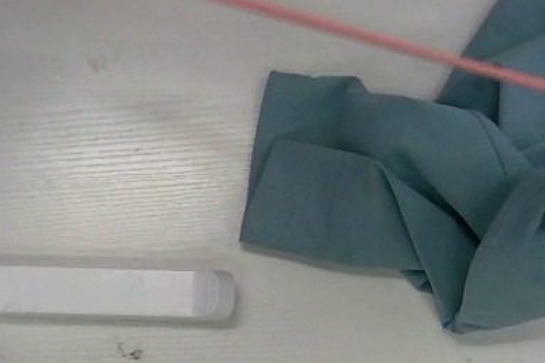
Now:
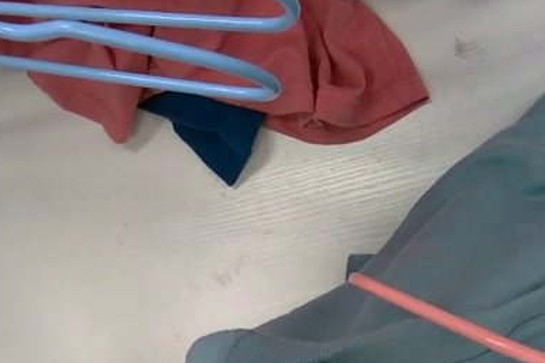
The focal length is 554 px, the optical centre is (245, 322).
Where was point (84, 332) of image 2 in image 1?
out of view
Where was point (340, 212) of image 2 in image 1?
[253, 11]
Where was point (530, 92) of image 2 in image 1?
out of view
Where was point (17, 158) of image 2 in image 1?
out of view
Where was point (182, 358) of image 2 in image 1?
[24, 152]
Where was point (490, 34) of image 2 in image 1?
out of view
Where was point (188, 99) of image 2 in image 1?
out of view
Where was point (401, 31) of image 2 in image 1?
out of view
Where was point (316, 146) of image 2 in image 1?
out of view
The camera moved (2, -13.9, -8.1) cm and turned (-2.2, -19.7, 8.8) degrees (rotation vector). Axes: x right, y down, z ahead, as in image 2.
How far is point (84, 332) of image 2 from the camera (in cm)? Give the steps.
Match in image 1: out of view, so can't triangulate
Estimated depth ≈ 48.9 cm
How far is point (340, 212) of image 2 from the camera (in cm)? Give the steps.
Match in image 1: (253, 11)
Lens distortion: small
Without the rotation = (253, 11) rotated by (2.2, 19.7, -8.8) degrees = (399, -48)
Shift in y = -48 - 212 = -260 px
Pixels from centre = -48 - 322 = -370 px
Depth = (focal length * move down - pixels from centre * move ahead) / shift = (554 * (-13.9) - (-370) * (-8.1)) / (-260) = (-7700.6 - 2997) / (-260) = -10697.6 / (-260) = 41.1 cm
